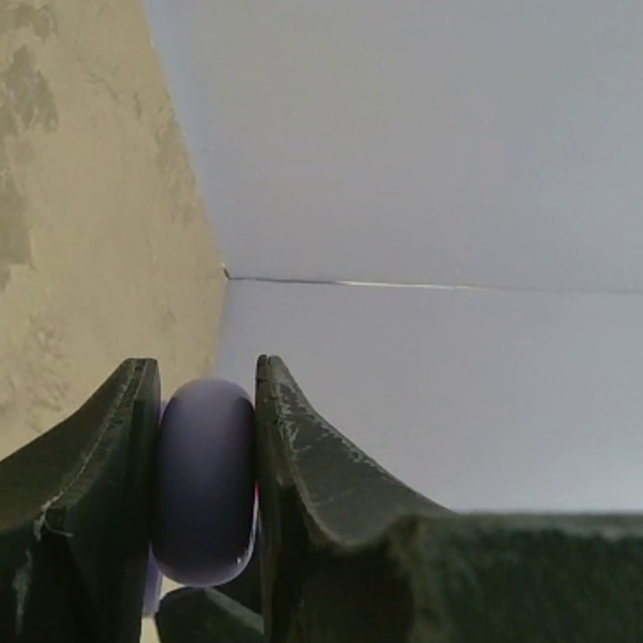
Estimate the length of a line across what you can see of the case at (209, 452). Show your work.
Physical size ≈ 3.8 cm
Edges: (200, 586), (215, 379)
Size in the image = √((215 − 200)² + (586 − 379)²) = 208 px
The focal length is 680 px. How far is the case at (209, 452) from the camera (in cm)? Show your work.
Distance from the camera = focal length × physical size ÷ size in the image = 680 × 3.8 ÷ 208 = 12.4 cm
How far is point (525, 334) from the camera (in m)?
0.873
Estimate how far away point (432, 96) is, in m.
0.647
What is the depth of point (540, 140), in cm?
67.8
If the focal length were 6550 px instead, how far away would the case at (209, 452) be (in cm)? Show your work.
Distance from the camera = focal length × physical size ÷ size in the image = 6550 × 3.8 ÷ 208 = 119.7 cm
